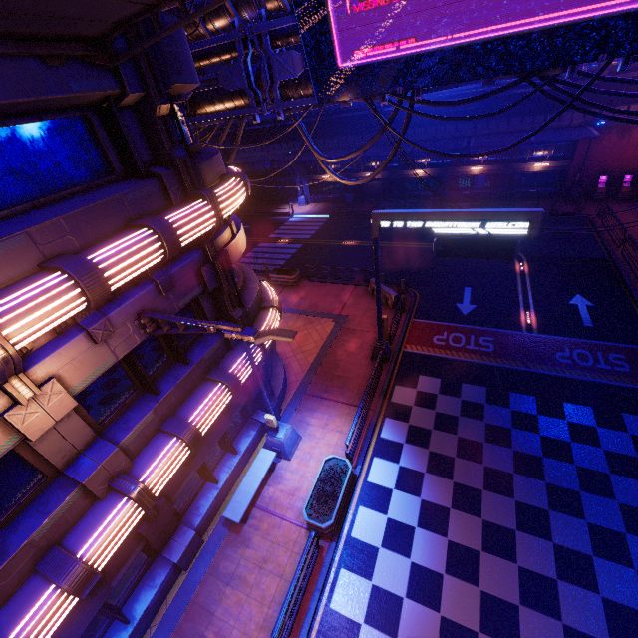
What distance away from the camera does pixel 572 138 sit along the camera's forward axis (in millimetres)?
22500

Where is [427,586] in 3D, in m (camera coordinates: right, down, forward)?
(2.98, 7.37, 8.79)

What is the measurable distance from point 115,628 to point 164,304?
8.54 meters

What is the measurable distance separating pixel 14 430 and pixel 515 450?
1392cm

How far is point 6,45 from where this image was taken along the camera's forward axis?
181 inches

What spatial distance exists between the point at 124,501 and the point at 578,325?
64.5 ft

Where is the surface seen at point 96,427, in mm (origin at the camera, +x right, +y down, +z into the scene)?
(-5113, 2482, 7320)

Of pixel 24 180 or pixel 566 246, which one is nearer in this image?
pixel 24 180

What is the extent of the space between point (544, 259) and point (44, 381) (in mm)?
25656

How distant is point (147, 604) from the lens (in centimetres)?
869

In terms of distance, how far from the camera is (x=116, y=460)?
7.15 m

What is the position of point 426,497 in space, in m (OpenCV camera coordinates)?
(3.56, 5.94, 10.59)

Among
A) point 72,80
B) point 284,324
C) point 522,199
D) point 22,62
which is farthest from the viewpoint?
point 522,199

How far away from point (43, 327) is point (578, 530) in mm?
14000

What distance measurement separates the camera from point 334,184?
120ft

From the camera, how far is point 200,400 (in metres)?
8.93

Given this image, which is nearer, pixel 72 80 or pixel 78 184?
pixel 72 80

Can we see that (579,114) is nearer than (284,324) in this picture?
No

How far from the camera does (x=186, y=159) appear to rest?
7660mm

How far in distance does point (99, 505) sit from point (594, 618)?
12.0 metres

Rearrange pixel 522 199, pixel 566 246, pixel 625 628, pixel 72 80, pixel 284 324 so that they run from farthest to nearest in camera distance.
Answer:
1. pixel 522 199
2. pixel 566 246
3. pixel 284 324
4. pixel 625 628
5. pixel 72 80

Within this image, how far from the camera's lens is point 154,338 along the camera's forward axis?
340 inches

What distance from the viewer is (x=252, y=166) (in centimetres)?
3847
